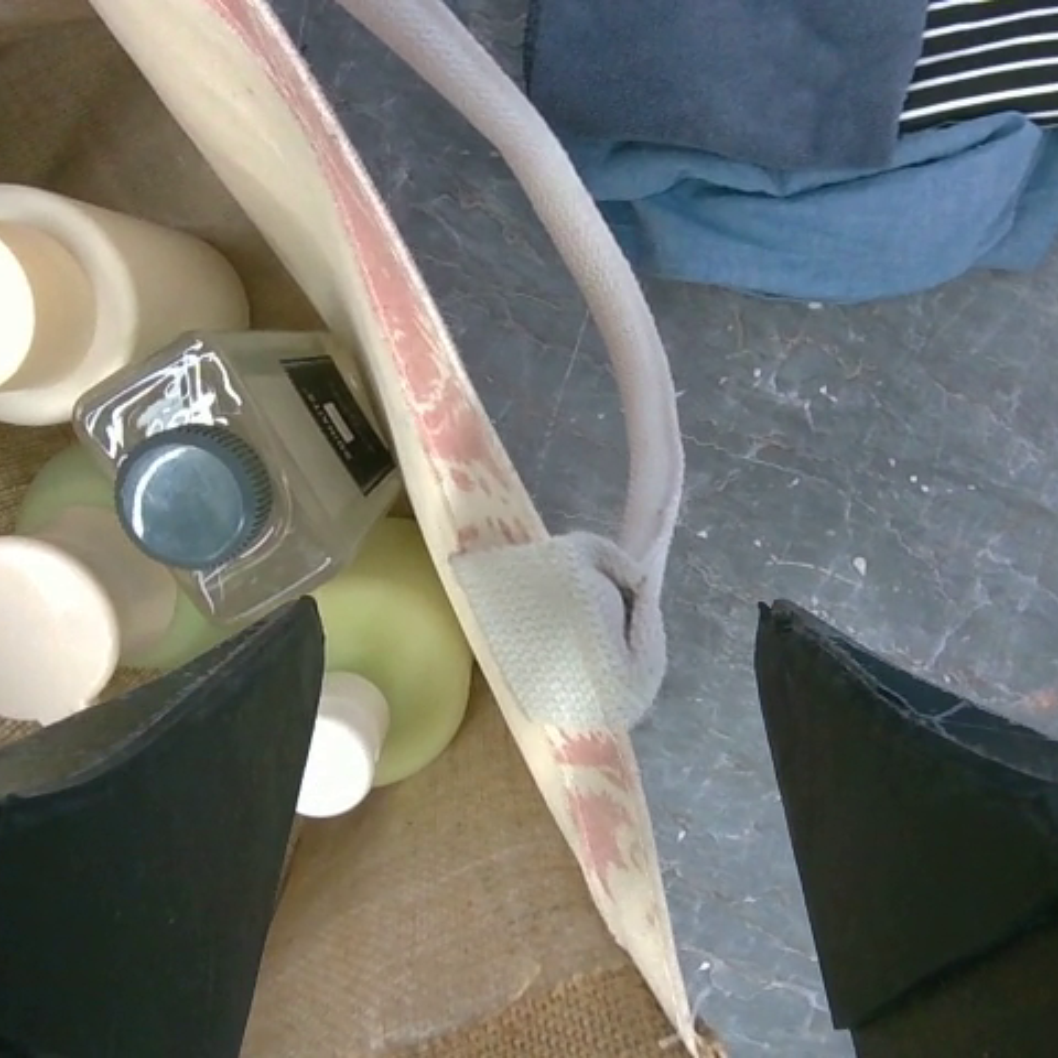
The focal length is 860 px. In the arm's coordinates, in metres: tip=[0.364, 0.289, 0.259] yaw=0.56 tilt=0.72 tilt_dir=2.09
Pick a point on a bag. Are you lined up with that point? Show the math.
Bag: at (437, 926)
Spot straight below the gripper: (535, 624)
Error right in the picture ≈ -0.023 m
Error up in the picture ≈ -0.093 m
Picture right, in the arm's axes = (cos(yaw), sin(yaw)) = (cos(0.56), sin(0.56)) = (0.847, 0.531)
Picture up, in the arm's axes = (-sin(yaw), cos(yaw)) = (-0.531, 0.847)
Move = error right × picture right + error up × picture up = -0.023 × (0.847, 0.531) + (-0.093) × (-0.531, 0.847) = (0.030, -0.091) m
New position = tip + move = (0.364, 0.289) + (0.030, -0.091) = (0.394, 0.198) m
Length of the move = √(0.030² + (-0.091)²) = 0.096 m
Lined up (within 0.02 m)? 0.096 ≥ 0.02, so no
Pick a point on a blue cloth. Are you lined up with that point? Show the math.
Blue cloth: at (763, 82)
Spot straight below the gripper: (535, 624)
Error right in the picture ≈ 0.089 m
Error up in the picture ≈ 0.152 m
Picture right, in the arm's axes = (cos(yaw), sin(yaw)) = (cos(0.56), sin(0.56)) = (0.847, 0.531)
Picture up, in the arm's axes = (-sin(yaw), cos(yaw)) = (-0.531, 0.847)
Move = error right × picture right + error up × picture up = 0.089 × (0.847, 0.531) + 0.152 × (-0.531, 0.847) = (-0.005, 0.176) m
New position = tip + move = (0.364, 0.289) + (-0.005, 0.176) = (0.359, 0.465) m
Length of the move = √((-0.005)² + 0.176²) = 0.176 m
Lined up (within 0.02 m)? 0.176 ≥ 0.02, so no
